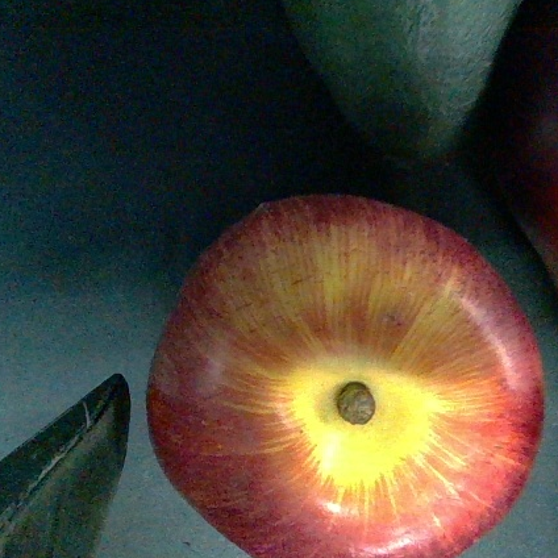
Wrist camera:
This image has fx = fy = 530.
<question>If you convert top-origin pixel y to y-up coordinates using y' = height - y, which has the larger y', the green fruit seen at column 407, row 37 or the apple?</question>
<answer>the green fruit</answer>
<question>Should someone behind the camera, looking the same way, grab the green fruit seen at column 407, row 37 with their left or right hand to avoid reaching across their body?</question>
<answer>right</answer>
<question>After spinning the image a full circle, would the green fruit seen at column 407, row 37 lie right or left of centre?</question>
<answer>right</answer>
